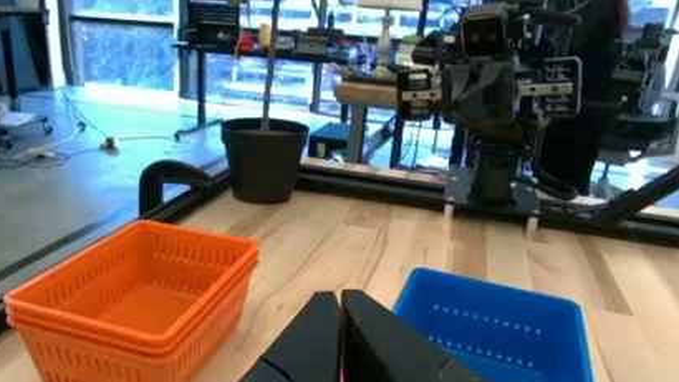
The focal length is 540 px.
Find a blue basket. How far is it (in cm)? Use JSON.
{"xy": [505, 329], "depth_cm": 38.0}
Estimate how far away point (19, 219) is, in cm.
289.2
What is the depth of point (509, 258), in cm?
60.4
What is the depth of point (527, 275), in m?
0.569
